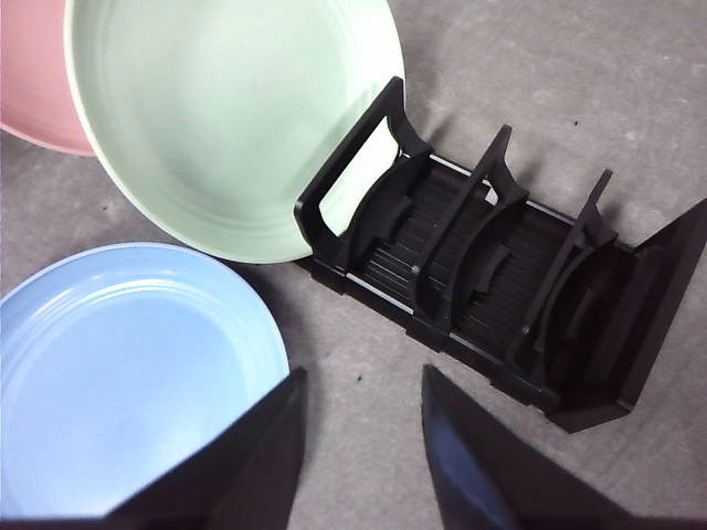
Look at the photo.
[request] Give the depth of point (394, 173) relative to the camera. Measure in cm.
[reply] 31.8cm.
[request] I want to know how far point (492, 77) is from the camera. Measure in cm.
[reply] 38.4cm.
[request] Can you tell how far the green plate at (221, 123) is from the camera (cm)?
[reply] 28.1cm.
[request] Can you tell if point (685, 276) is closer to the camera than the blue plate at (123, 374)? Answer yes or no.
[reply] Yes.
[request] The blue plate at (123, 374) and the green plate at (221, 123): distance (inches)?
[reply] 6.3in.
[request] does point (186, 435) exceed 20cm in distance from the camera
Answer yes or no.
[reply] Yes.
